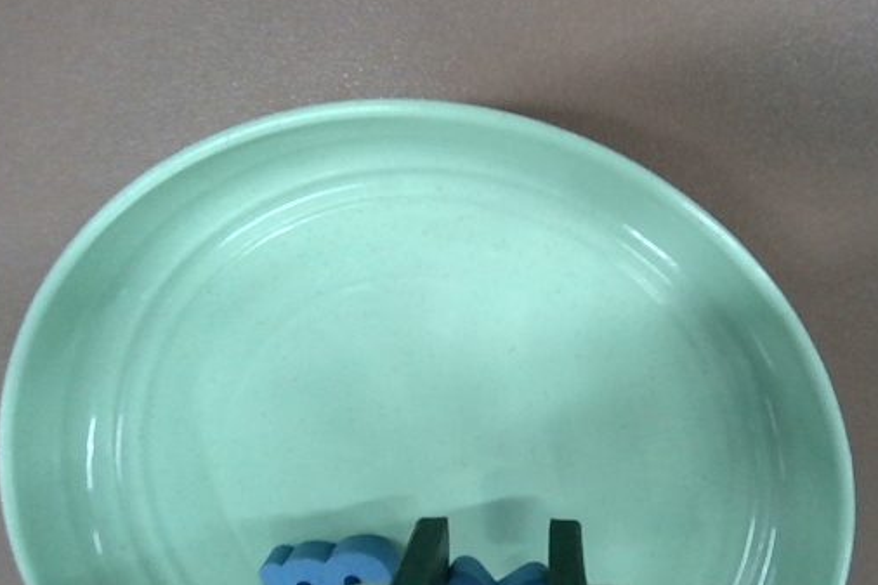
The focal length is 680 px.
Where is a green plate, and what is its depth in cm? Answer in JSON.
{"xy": [361, 316], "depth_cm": 16.7}
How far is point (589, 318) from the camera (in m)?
0.164
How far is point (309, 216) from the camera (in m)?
0.158
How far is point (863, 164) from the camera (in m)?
0.156
